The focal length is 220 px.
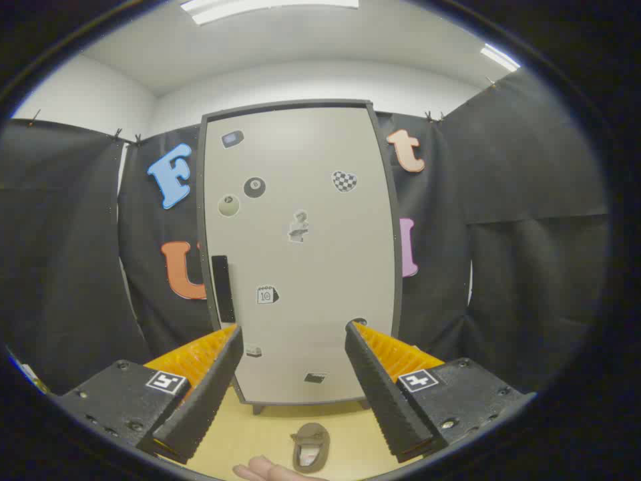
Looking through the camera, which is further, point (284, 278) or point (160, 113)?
point (160, 113)

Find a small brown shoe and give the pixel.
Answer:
(312, 447)

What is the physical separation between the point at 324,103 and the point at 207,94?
1721 millimetres

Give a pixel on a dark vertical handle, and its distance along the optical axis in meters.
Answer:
[222,289], 0.387 meters

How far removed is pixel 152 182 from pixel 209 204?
894mm

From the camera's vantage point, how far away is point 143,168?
87.3cm

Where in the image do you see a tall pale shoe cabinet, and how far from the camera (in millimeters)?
(298, 254), 414 millimeters

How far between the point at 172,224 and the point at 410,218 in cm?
123.8

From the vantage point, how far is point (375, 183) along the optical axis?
42.9 cm

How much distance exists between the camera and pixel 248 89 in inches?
50.67

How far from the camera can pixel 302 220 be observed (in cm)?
41.6

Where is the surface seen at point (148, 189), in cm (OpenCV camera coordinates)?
(-94.9, -34.2, 88.8)

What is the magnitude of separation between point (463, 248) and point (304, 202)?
853 mm

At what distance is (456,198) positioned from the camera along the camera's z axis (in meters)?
0.854

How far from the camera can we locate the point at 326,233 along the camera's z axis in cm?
41.9

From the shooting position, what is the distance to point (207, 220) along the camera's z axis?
1.312ft

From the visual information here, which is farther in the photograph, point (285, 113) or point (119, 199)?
point (119, 199)

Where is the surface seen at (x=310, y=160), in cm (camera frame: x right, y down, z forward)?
(-1.5, -19.0, 42.0)

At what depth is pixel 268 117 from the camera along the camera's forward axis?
0.414m

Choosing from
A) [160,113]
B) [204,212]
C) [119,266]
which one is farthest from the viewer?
[160,113]

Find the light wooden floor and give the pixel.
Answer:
(255, 427)
